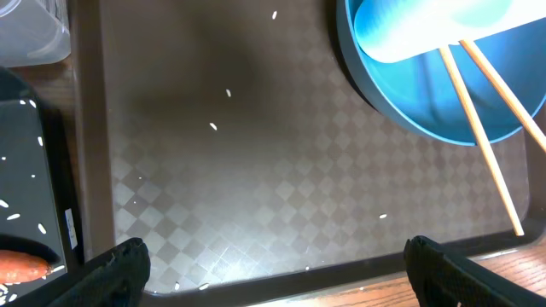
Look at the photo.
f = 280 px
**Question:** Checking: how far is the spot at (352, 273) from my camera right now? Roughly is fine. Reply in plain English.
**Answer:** Close to 22 cm.

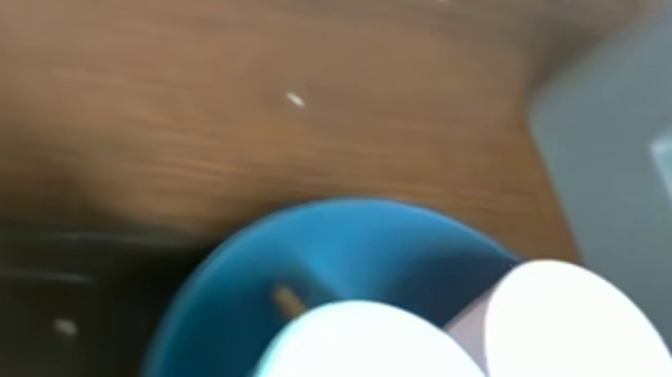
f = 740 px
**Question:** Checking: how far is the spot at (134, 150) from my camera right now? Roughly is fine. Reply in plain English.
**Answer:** Close to 30 cm.

